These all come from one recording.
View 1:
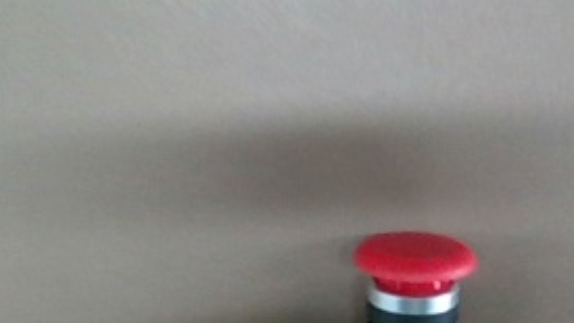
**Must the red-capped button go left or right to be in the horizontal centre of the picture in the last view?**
left

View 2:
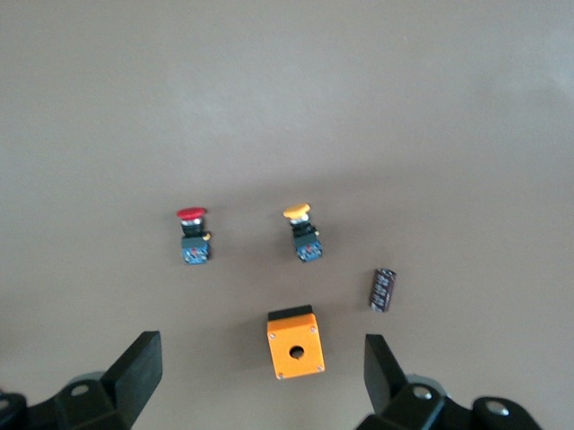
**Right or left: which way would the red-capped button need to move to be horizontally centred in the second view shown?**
right

